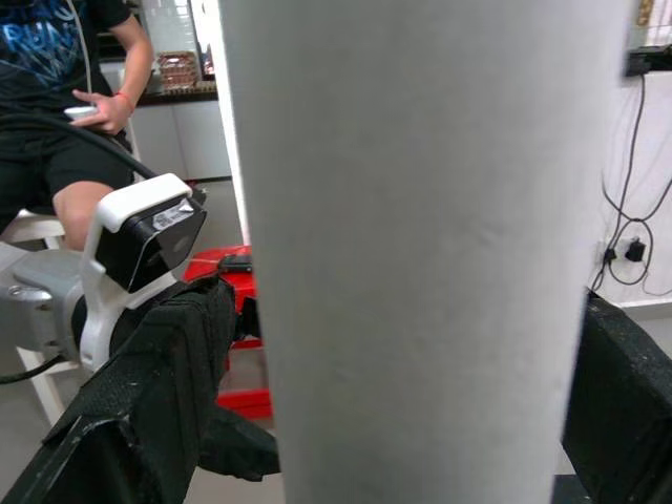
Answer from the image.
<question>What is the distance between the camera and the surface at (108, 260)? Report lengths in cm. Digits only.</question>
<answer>18.7</answer>
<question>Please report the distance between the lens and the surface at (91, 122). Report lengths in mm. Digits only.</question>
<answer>926</answer>
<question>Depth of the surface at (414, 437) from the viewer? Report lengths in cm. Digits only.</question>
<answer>6.3</answer>
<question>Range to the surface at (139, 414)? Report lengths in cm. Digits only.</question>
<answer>6.1</answer>
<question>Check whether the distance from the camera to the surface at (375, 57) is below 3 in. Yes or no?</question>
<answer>Yes.</answer>
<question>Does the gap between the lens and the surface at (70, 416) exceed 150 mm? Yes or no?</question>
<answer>No.</answer>
